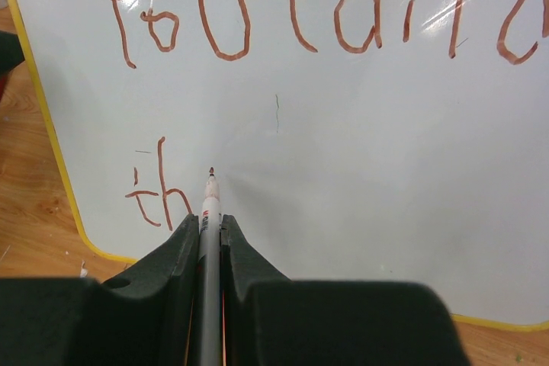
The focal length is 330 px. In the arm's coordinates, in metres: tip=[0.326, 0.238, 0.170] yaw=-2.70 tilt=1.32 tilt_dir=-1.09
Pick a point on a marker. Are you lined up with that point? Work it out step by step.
Marker: at (207, 346)
Going straight down, the gripper lands at: (247, 279)
Gap right in the picture ≈ 0.010 m (as if seen from straight overhead; perspective puts the point's pixel left of the landing spot)
Gap up in the picture ≈ -0.050 m
Picture right, in the arm's axes = (cos(yaw), sin(yaw)) = (cos(-2.70), sin(-2.70)) = (-0.904, -0.427)
Picture up, in the arm's axes = (-sin(yaw), cos(yaw)) = (0.427, -0.904)
Move = gap right × picture right + gap up × picture up = 0.010 × (-0.904, -0.427) + (-0.050) × (0.427, -0.904) = (-0.030, 0.041) m
Goal = tip + move = (0.326, 0.238) + (-0.030, 0.041) = (0.296, 0.279) m
Length of the move = √((-0.030)² + 0.041²) = 0.051 m
Lined up (within 0.02 m)? 0.051 ≥ 0.02, so no
